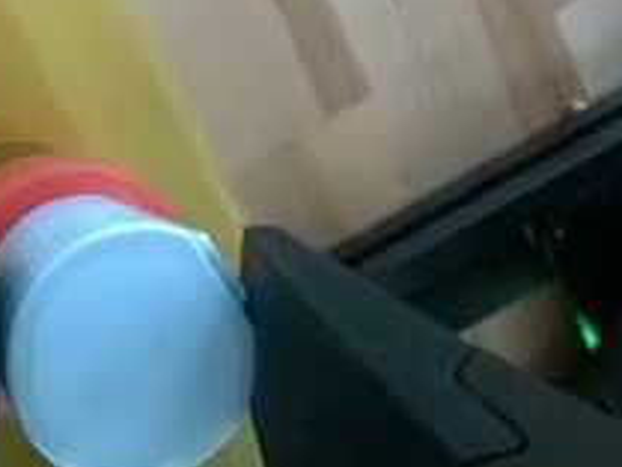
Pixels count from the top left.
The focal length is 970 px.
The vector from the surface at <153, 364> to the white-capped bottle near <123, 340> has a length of 0.004 m.
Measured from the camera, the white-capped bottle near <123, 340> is 0.097 m away.
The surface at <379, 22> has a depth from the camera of 0.207 m.
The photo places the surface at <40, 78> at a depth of 0.182 m.
